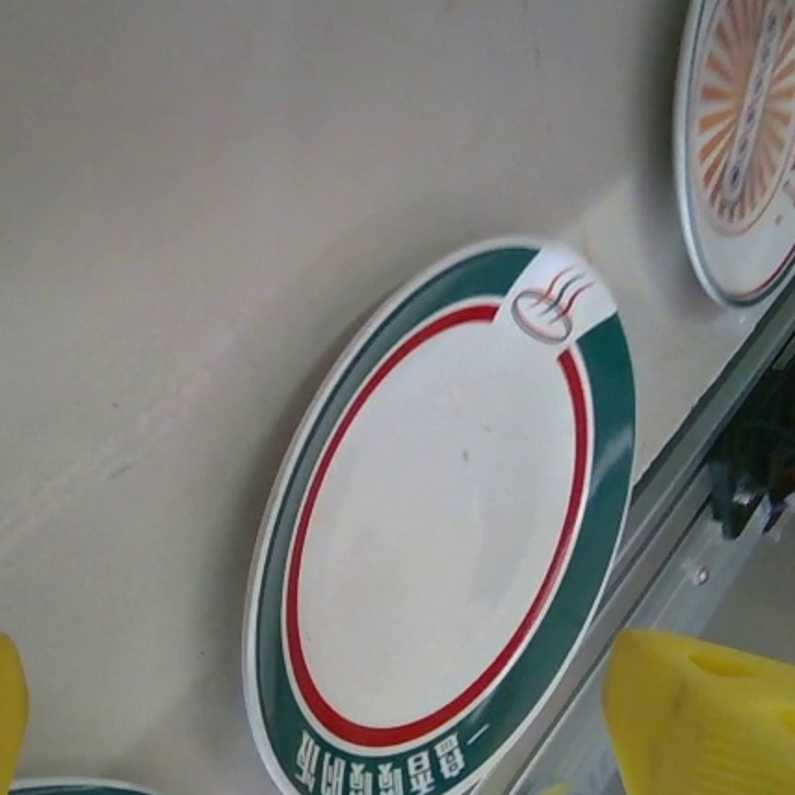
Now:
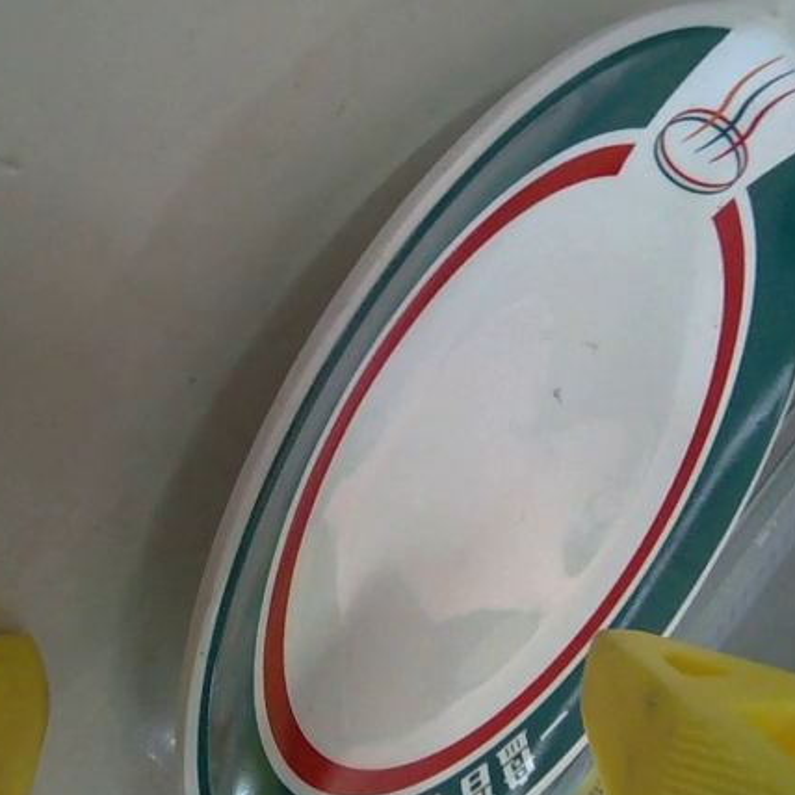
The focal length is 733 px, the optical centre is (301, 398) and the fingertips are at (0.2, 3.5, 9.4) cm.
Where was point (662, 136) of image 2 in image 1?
[515, 303]
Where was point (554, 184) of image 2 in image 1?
[452, 321]
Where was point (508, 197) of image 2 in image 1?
[425, 325]
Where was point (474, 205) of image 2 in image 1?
[410, 323]
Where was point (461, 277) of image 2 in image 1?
[400, 369]
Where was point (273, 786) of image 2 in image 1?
[290, 701]
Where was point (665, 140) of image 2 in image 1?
[518, 306]
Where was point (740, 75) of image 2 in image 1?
[554, 273]
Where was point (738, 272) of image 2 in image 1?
[578, 396]
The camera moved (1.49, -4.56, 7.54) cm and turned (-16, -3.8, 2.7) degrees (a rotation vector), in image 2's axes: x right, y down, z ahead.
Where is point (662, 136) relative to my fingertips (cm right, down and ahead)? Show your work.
Match in image 1: (515, 303)
Lens distortion: small
With the camera's turn undone = (515, 303) rotated by (16, 3.8, -2.7) degrees = (579, 63)
Shift in x = 579 − 662 = -83 px
Pixels from centre = 579 − 301 = 278 px
Depth = (focal length × move right − pixels from centre × move ahead) ÷ shift = (733 × 1.49 − 278 × 7.54) ÷ (-83) = (1092.17 − 2096.12) ÷ (-83) = -1003.95 ÷ (-83) = 12.1 cm
Right of the camera = (x − centre x) × depth ÷ focal length = (662 − 301) × 12.1 ÷ 733 = 6.0 cm
Down from the camera = (y − centre y) × depth ÷ focal length = (136 − 398) × 12.1 ÷ 733 = -4.3 cm
Offset = (right, down, depth) − fingertips = (6.0, -4.3, 12.1) − (0.2, 3.5, 9.4) = (5.8, -7.8, 2.7) cm
Would the fingertips close on that exact spot? no
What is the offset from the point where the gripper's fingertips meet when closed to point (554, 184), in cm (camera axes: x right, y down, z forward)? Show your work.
Match in image 1: (452, 321)
Lens distortion: small
With the camera's turn undone = (452, 321) rotated by (16, 3.8, -2.7) degrees = (508, 89)
Shift in y = 89 − 184 = -95 px
Pixels from centre = 89 − 398 = -309 px
Depth = (focal length × move down − pixels from centre × move ahead) ÷ shift = (733 × (-4.56) − (-309) × 7.54) ÷ (-95) = (-3342.48 − (-2329.86)) ÷ (-95) = -1012.62 ÷ (-95) = 10.7 cm
Right of the camera = (x − centre x) × depth ÷ focal length = (554 − 301) × 10.7 ÷ 733 = 3.7 cm
Down from the camera = (y − centre y) × depth ÷ focal length = (184 − 398) × 10.7 ÷ 733 = -3.1 cm
Offset = (right, down, depth) − fingertips = (3.7, -3.1, 10.7) − (0.2, 3.5, 9.4) = (3.5, -6.6, 1.3) cm
Would the fingertips close on that exact spot? no
